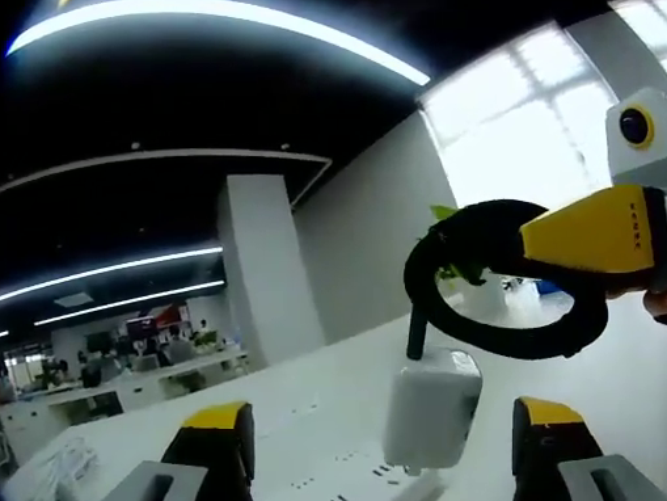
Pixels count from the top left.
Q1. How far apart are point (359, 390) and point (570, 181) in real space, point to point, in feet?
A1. Best guess: 7.0 feet.

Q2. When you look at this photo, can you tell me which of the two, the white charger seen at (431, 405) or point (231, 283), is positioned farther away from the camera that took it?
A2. It's point (231, 283).

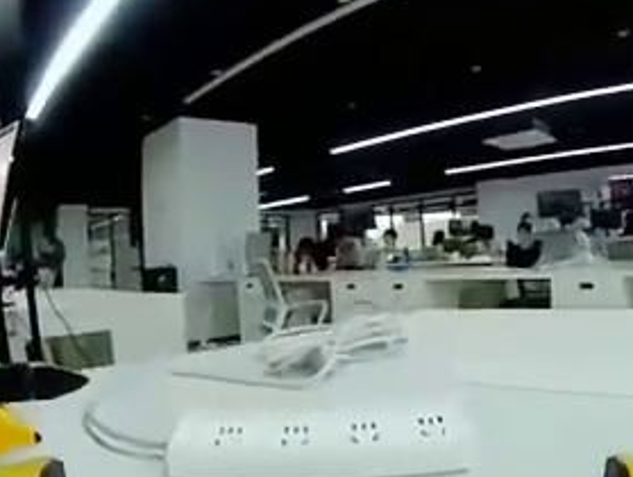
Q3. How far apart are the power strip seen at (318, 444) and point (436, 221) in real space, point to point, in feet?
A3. Best guess: 16.6 feet.

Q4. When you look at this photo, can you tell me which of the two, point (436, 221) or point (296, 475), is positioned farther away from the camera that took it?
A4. It's point (436, 221).

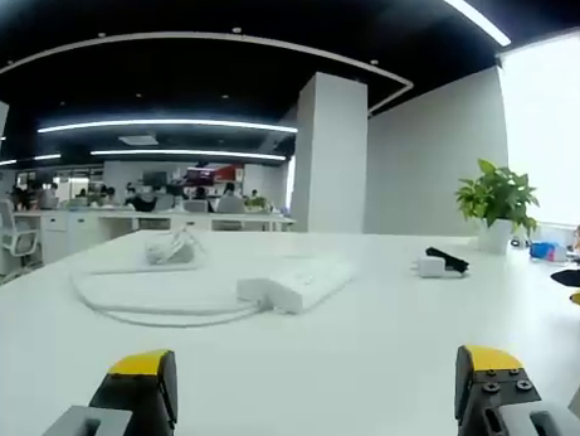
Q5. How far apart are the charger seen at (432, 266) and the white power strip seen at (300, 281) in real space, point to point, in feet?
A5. Best guess: 0.9 feet.

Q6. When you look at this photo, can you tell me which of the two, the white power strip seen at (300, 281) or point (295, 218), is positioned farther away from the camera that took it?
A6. It's point (295, 218).

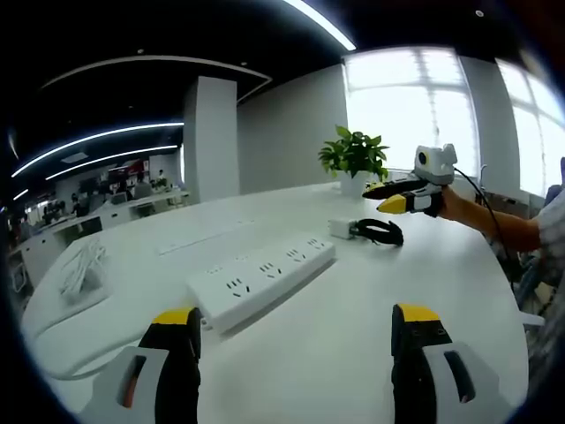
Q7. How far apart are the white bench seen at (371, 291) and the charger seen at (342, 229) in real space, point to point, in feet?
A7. Best guess: 0.6 feet.

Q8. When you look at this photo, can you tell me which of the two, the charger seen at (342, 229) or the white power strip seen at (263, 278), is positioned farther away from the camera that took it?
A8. It's the charger.

